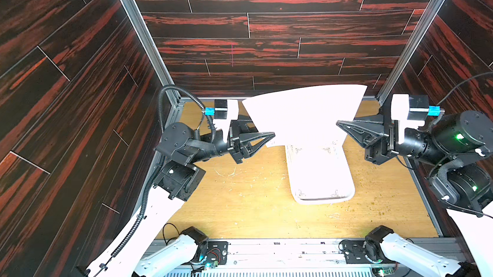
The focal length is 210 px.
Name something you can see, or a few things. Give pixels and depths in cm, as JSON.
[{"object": "white plastic storage tray", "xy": [320, 173], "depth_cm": 86.6}]
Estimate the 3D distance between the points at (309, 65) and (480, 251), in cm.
89.1
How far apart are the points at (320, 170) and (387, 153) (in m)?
0.52
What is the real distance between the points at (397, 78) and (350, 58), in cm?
28.3
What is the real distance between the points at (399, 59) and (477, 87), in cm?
41.6
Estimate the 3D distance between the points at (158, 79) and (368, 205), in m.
1.14
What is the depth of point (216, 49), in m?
1.00
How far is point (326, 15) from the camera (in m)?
0.88
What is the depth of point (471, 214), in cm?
35.5
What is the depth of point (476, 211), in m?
0.34
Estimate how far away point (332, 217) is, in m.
0.83
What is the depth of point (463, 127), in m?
0.32
